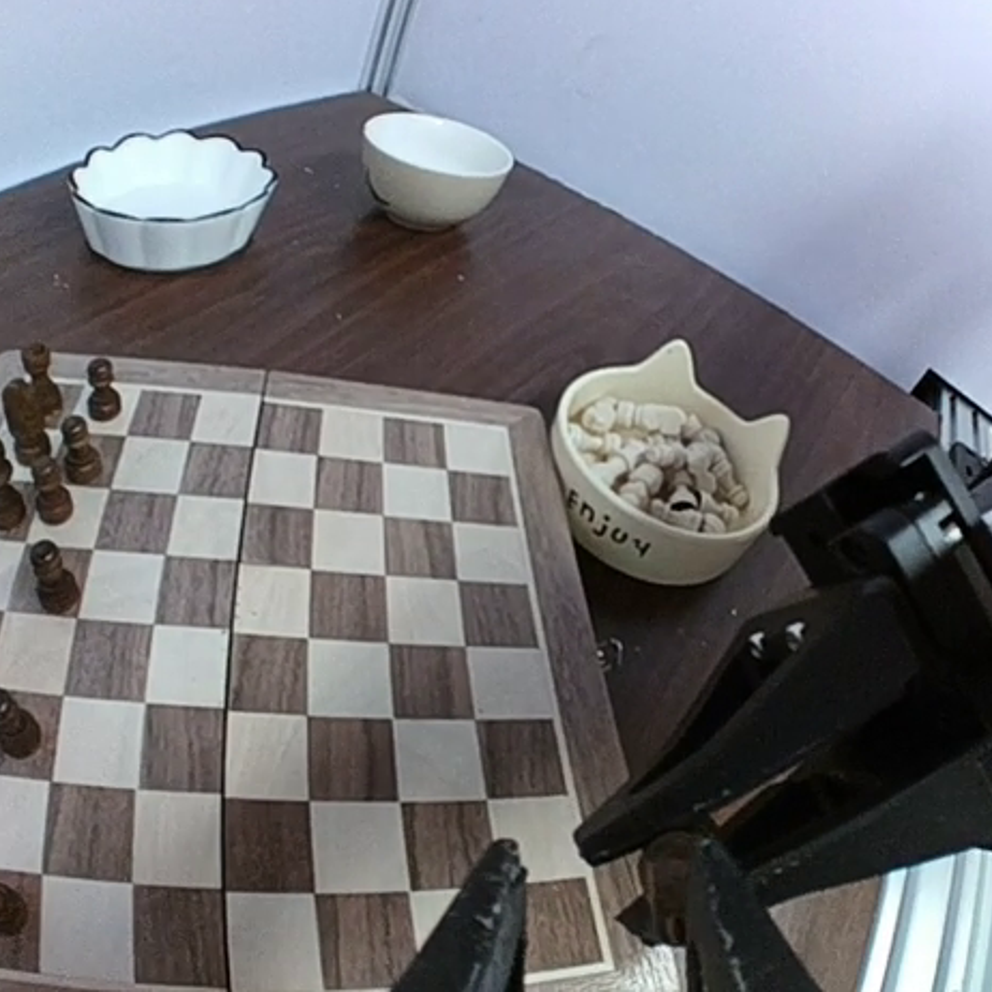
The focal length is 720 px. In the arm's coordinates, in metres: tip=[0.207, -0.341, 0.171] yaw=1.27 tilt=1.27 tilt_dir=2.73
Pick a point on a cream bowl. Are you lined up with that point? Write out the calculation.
Cream bowl: pixel (660, 552)
Where the gripper would land if it went straight down: (451, 984)
Error right in the picture ≈ 0.073 m
Error up in the picture ≈ 0.202 m
Picture right, in the arm's axes = (cos(yaw), sin(yaw)) = (cos(1.27), sin(1.27)) = (0.296, 0.955)
Picture up, in the arm's axes = (-sin(yaw), cos(yaw)) = (-0.955, 0.296)
Move = error right × picture right + error up × picture up = 0.073 × (0.296, 0.955) + 0.202 × (-0.955, 0.296) = (-0.171, 0.130) m
New position = tip + move = (0.207, -0.341) + (-0.171, 0.130) = (0.036, -0.211) m
Length of the move = √((-0.171)² + 0.130²) = 0.215 m
Lined up (within 0.02 m)? 0.215 ≥ 0.02, so no
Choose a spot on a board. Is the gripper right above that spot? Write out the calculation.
Board: pixel (316, 681)
Where the gripper would land if it went straight down: (451, 984)
Error right in the picture ≈ -0.060 m
Error up in the picture ≈ 0.093 m
Picture right, in the arm's axes = (cos(yaw), sin(yaw)) = (cos(1.27), sin(1.27)) = (0.296, 0.955)
Picture up, in the arm's axes = (-sin(yaw), cos(yaw)) = (-0.955, 0.296)
Move = error right × picture right + error up × picture up = -0.060 × (0.296, 0.955) + 0.093 × (-0.955, 0.296) = (-0.107, -0.030) m
New position = tip + move = (0.207, -0.341) + (-0.107, -0.030) = (0.100, -0.371) m
Length of the move = √((-0.107)² + (-0.030)²) = 0.111 m
Lined up (within 0.02 m)? 0.111 ≥ 0.02, so no
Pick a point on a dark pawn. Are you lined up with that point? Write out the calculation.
Dark pawn: pixel (59, 593)
Where the gripper would land if it went straight down: (451, 984)
Error right in the picture ≈ -0.159 m
Error up in the picture ≈ 0.091 m
Picture right, in the arm's axes = (cos(yaw), sin(yaw)) = (cos(1.27), sin(1.27)) = (0.296, 0.955)
Picture up, in the arm's axes = (-sin(yaw), cos(yaw)) = (-0.955, 0.296)
Move = error right × picture right + error up × picture up = -0.159 × (0.296, 0.955) + 0.091 × (-0.955, 0.296) = (-0.134, -0.125) m
New position = tip + move = (0.207, -0.341) + (-0.134, -0.125) = (0.073, -0.466) m
Length of the move = √((-0.134)² + (-0.125)²) = 0.183 m
Lined up (within 0.02 m)? 0.183 ≥ 0.02, so no
